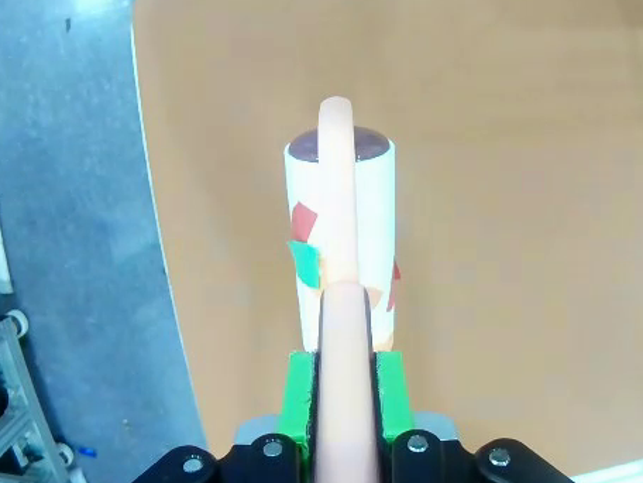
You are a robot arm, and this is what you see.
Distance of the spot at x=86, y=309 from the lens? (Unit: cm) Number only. 140.4
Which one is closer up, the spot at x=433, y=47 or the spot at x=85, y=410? spot at x=433, y=47
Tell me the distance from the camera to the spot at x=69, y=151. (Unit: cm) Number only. 130.0
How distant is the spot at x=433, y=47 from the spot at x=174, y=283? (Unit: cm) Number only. 33.3
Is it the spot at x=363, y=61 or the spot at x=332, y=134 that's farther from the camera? spot at x=363, y=61
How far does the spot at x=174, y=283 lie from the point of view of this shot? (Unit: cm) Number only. 49.2
